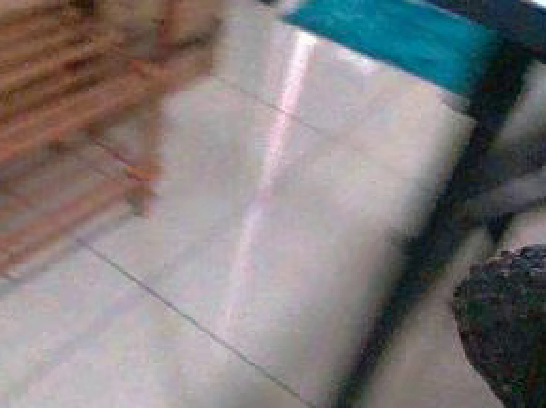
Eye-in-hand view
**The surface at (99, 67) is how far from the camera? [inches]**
40.1 in

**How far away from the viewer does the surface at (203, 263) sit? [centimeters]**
108.8 cm

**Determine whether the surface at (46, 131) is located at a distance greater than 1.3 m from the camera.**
no

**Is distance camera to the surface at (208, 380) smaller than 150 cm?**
yes

